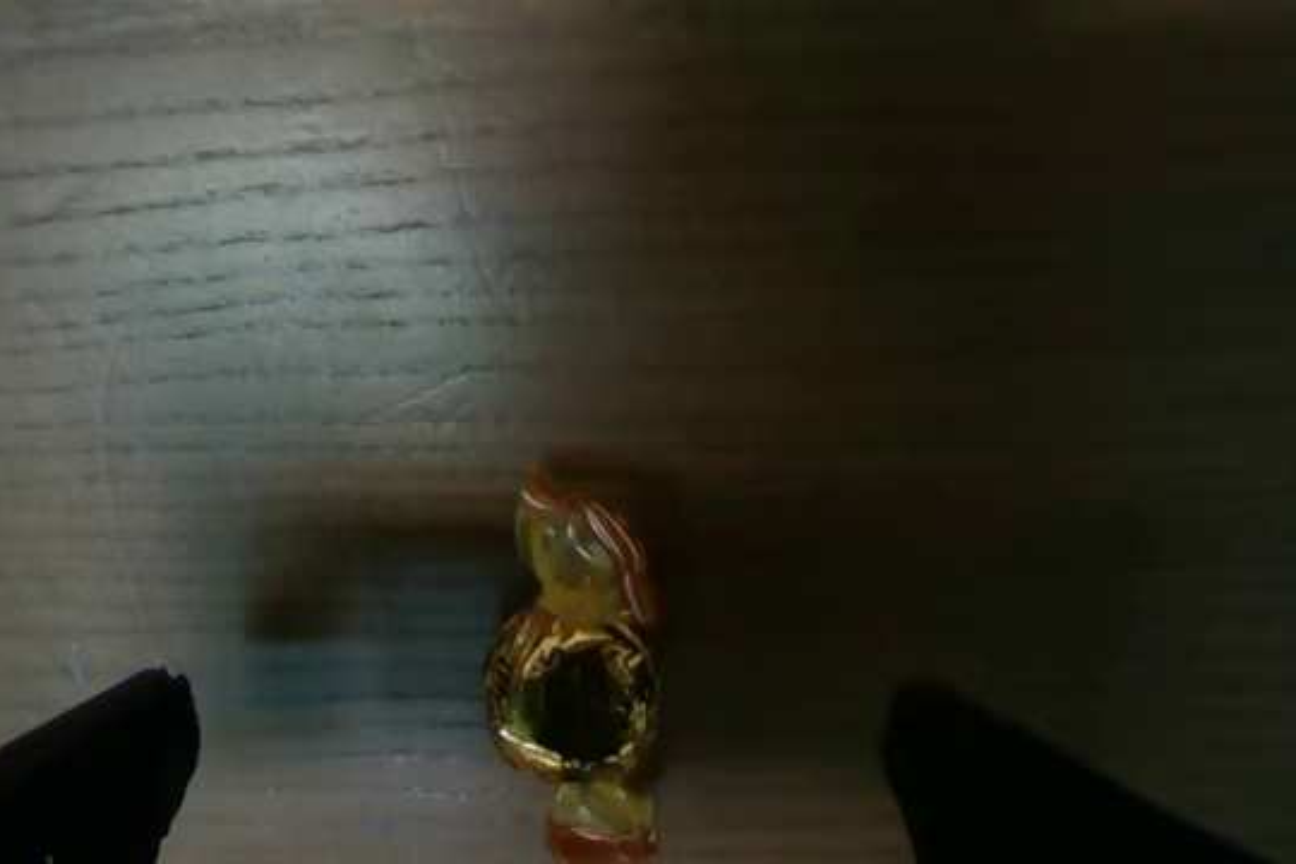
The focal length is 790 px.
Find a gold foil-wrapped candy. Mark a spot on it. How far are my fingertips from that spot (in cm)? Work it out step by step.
Where the fingertips would meet: at (550, 681), depth ≈ 9.9 cm
Gold foil-wrapped candy: at (570, 685), depth ≈ 9.6 cm
Ahead = object depth - fingertip depth = 9.6 - 9.9 = -0.3 cm
Right of the fingertips ≈ 0.2 cm
Down from the fingertips ≈ 0.0 cm
Distance = √(ahead² + right² + down²) = √((-0.3)² + 0.2² + 0.0²) = 0.4 cm
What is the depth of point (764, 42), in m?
0.091
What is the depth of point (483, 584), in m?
0.109
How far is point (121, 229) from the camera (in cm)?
9.6
